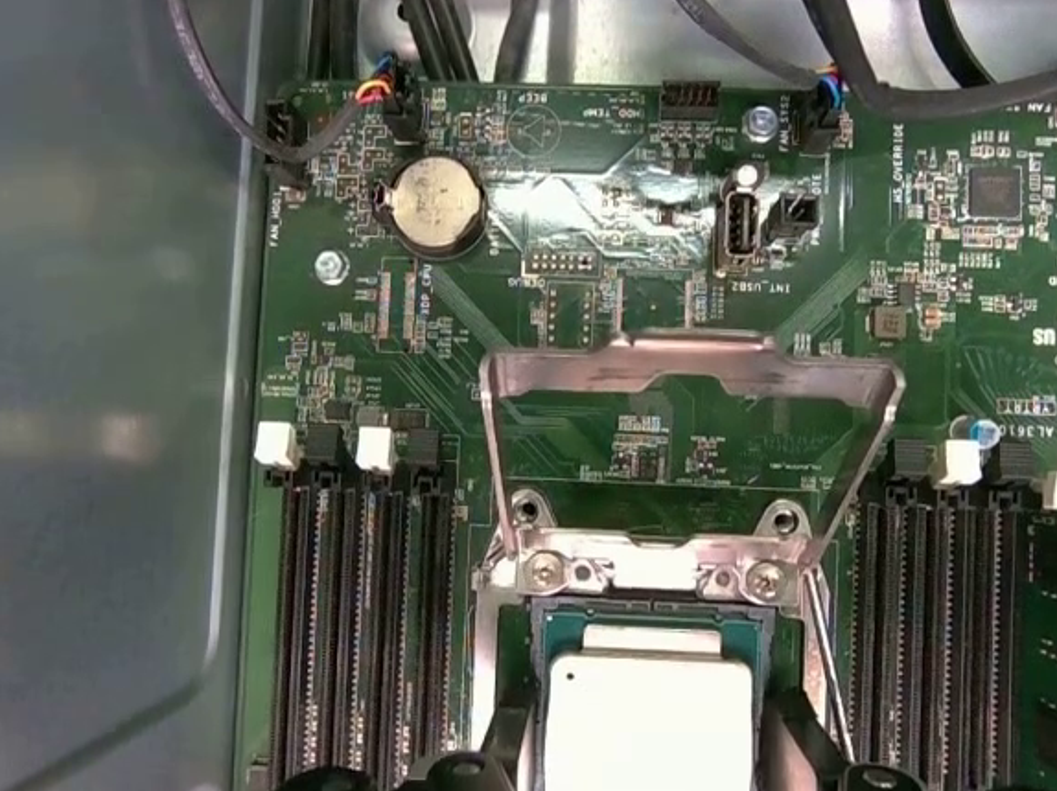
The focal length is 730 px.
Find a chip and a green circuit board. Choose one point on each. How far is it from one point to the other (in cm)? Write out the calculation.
Chip: at (997, 186), depth ~ 15.9 cm
Green circuit board: at (934, 265), depth ~ 15.9 cm
Gap across the image ~ 2.2 cm
Depth gap = 15.9 - 15.9 = 0.0 cm
Total distance = sqrt(gap across the image**2 + depth gap**2) = sqrt(2.2**2 + 0.0**2) = 2.2 cm
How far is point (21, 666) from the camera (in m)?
0.10
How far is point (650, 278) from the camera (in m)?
0.16
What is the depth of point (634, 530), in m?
0.16
